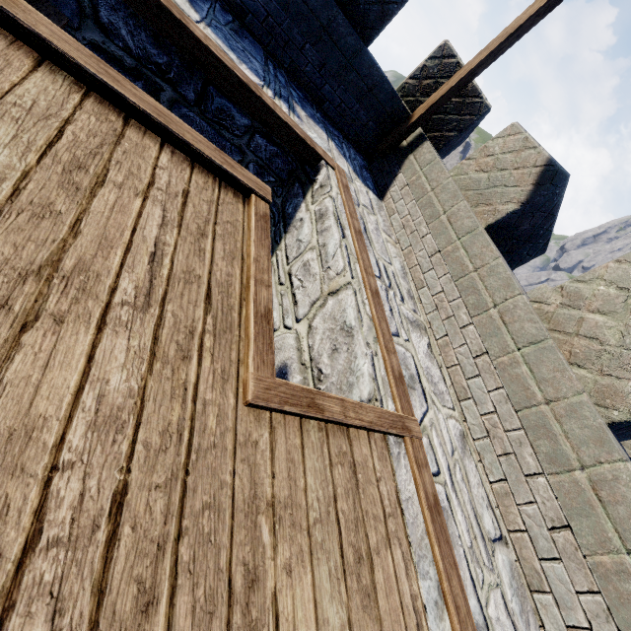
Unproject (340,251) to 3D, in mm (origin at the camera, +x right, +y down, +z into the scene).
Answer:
(247, -626, 3104)

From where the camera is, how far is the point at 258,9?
4.09 meters

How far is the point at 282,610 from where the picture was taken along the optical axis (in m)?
1.09

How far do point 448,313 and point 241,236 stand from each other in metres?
2.70

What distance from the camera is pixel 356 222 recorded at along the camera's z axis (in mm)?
3629

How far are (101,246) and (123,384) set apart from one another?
0.57 meters

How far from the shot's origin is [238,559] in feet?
3.51

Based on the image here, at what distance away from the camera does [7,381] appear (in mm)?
866

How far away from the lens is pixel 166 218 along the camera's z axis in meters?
1.58

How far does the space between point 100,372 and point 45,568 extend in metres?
0.51

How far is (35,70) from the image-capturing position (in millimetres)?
1437

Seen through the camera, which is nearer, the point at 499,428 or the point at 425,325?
the point at 499,428

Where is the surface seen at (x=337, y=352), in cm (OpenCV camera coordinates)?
(19, 31, 265)

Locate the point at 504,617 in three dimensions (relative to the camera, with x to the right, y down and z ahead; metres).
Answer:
(1.22, 1.96, 2.04)

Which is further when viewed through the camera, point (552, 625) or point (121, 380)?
point (552, 625)

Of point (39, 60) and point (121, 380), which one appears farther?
point (39, 60)

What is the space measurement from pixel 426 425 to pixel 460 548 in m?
0.80

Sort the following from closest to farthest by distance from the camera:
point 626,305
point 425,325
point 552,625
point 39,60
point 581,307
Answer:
point 39,60 → point 552,625 → point 626,305 → point 581,307 → point 425,325

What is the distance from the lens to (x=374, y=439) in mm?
1953

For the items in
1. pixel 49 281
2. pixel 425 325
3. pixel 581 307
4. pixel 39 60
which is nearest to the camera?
pixel 49 281

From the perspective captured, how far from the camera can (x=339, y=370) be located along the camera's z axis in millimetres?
2566

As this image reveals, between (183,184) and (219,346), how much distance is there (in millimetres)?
1007

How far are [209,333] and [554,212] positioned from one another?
4.50 metres
